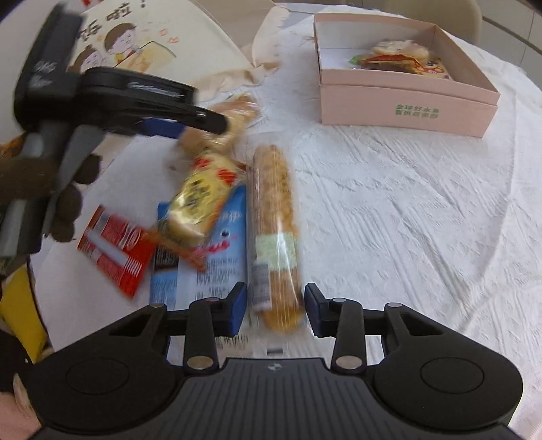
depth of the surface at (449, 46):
0.22 meters.
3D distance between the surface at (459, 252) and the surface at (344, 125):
0.17 meters.
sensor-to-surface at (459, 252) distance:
0.17 meters.
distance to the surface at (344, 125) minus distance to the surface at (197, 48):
-0.04 meters.
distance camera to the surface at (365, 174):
0.22 meters.
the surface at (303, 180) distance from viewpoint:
0.22 meters.
